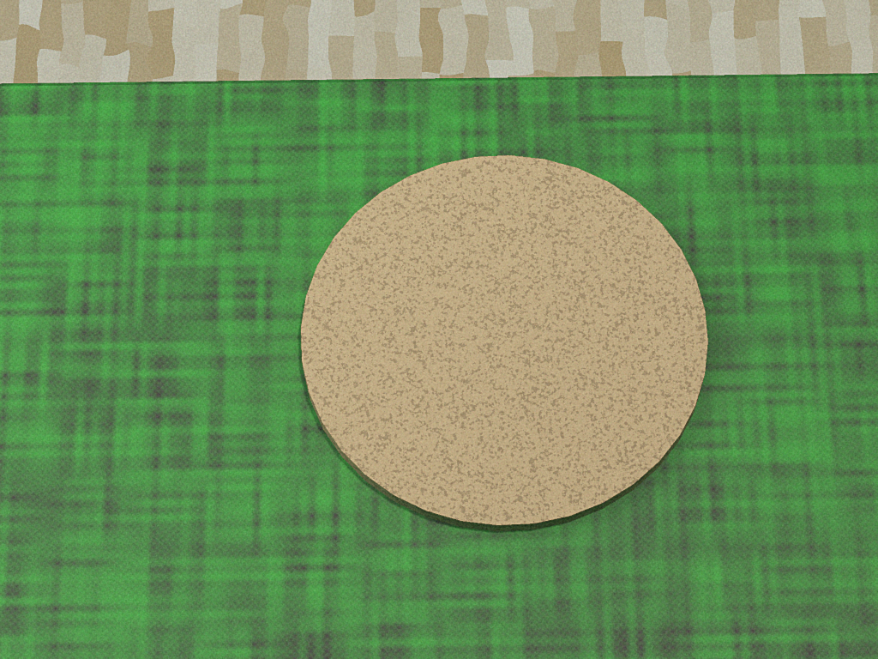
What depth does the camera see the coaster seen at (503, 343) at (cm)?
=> 67.0 cm or so.
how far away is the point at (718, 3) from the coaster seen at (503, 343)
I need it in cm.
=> About 92.1 cm, straight-line.
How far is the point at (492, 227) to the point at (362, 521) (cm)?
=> roughly 7.9 cm
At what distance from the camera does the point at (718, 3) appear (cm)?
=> 156.3 cm or so.
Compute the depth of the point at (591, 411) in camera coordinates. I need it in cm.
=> 66.3 cm or so.
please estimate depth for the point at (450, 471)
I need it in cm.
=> The camera is 65.6 cm from the point at (450, 471).
